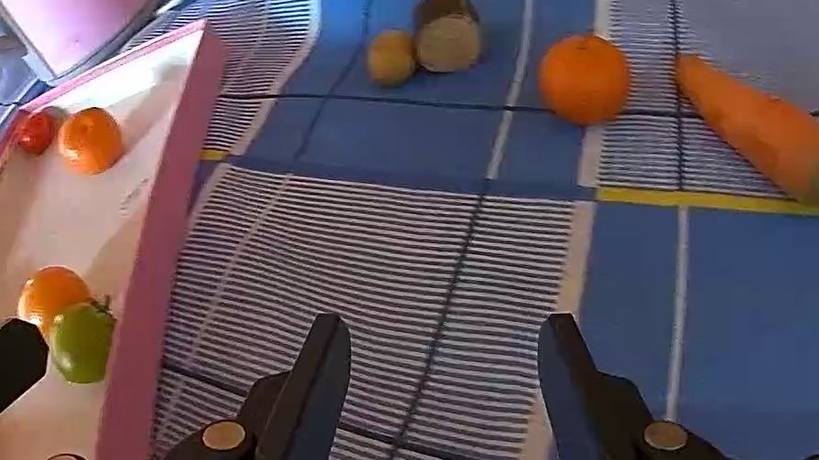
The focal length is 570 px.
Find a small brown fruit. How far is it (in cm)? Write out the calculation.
Pixel: (390, 58)
Opposite edges: (383, 31), (397, 85)
Span in the image = √((397 - 383)² + (85 - 31)²) = 56 px
True span ≈ 2.9 cm
Depth = focal length · true span / span in the image = 570 · 2.9 / 56 = 29.5 cm
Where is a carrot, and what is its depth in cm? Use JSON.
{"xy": [761, 129], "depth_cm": 18.7}
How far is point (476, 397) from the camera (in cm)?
16.7
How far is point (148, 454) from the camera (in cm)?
16.7
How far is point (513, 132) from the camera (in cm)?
24.3
